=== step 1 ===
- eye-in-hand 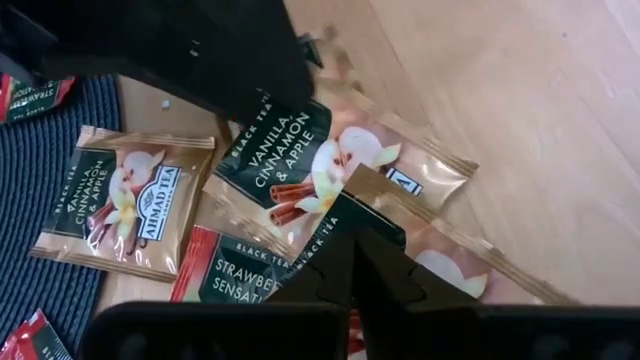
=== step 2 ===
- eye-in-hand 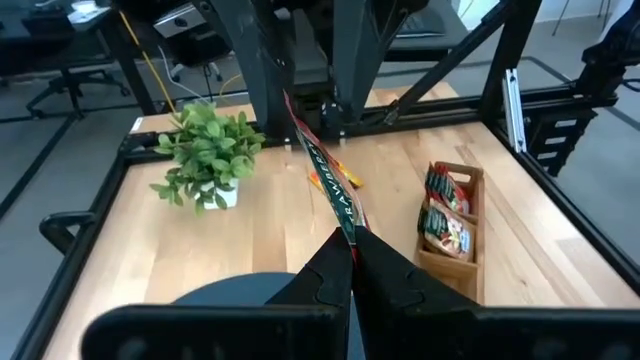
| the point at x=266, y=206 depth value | 21.1 inches. |
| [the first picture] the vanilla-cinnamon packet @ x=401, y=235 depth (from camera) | 4.1 inches. |
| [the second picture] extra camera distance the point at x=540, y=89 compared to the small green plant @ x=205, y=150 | 11.2 inches. |
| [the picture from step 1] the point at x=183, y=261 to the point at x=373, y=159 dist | 3.4 inches. |
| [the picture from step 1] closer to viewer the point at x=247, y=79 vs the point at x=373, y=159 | The point at x=373, y=159. |
